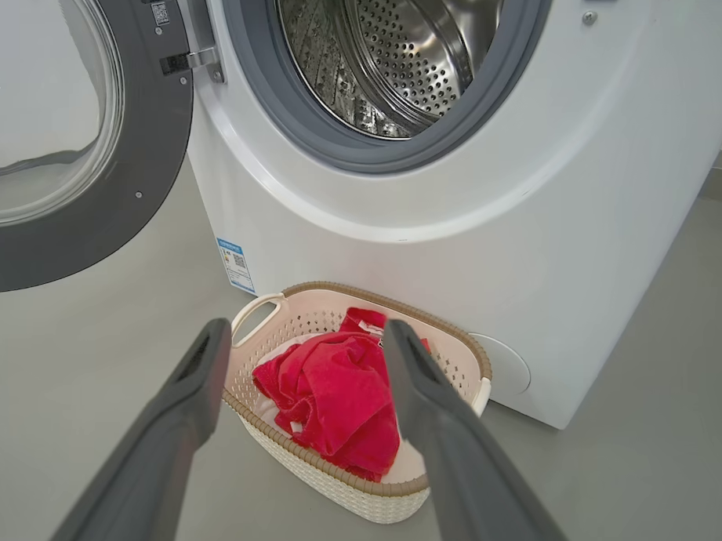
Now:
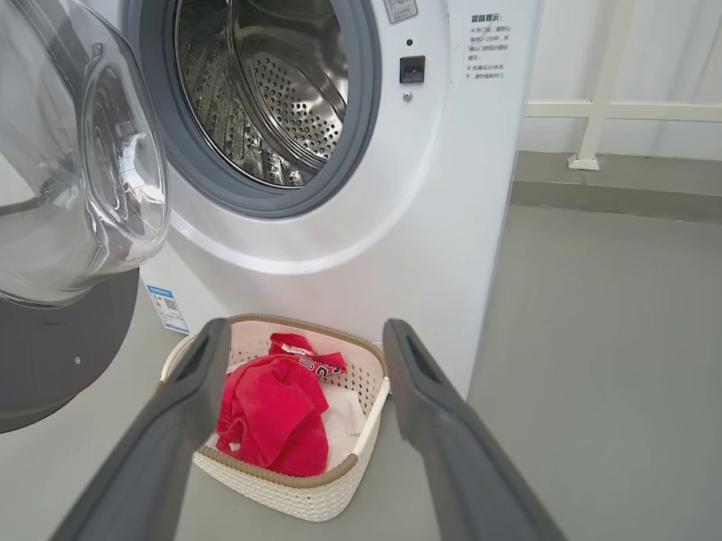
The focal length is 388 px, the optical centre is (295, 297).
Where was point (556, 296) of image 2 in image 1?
[692, 303]
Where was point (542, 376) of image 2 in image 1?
[667, 399]
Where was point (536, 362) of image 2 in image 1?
[660, 380]
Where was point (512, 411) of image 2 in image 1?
[624, 435]
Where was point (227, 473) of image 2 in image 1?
[286, 455]
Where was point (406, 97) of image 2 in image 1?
[587, 19]
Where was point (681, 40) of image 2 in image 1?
out of view
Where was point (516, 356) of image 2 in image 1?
[634, 369]
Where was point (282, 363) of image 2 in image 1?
[359, 343]
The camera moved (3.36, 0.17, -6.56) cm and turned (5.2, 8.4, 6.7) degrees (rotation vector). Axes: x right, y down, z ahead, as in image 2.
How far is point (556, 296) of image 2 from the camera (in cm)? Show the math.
Same point in image 1: (692, 303)
Lens distortion: too large to triangulate
Depth ≈ 77.1 cm
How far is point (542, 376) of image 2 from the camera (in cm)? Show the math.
Same point in image 1: (667, 399)
Lens distortion: too large to triangulate
Depth ≈ 62.1 cm
